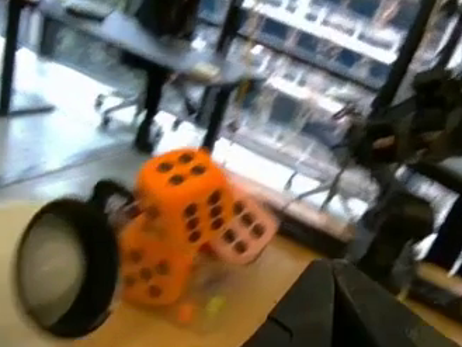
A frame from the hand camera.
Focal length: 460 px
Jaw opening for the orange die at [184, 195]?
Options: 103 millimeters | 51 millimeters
103 millimeters

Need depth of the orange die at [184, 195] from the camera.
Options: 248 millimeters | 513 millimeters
513 millimeters

